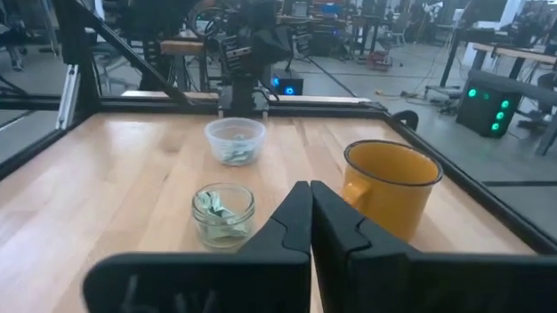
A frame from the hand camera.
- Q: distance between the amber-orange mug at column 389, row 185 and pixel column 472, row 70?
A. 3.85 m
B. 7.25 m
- A.
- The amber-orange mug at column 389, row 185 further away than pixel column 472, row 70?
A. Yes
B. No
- B.
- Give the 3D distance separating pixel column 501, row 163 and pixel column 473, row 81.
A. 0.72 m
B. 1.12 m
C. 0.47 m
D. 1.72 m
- B.
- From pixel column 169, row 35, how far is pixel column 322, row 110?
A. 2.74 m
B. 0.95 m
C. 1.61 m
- C.
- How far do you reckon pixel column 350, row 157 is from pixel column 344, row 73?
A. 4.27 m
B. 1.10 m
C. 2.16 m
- A.
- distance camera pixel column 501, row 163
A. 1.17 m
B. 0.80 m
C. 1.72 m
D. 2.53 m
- D.
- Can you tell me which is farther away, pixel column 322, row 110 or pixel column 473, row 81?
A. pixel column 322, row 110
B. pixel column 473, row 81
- B.
